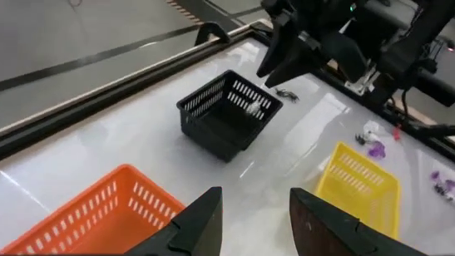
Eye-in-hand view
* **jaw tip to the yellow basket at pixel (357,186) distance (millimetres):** 387
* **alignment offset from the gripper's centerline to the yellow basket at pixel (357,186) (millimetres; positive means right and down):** [193, 148]
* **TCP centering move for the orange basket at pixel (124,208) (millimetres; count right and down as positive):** [-126, 98]
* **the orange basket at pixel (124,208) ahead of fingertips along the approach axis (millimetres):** 152
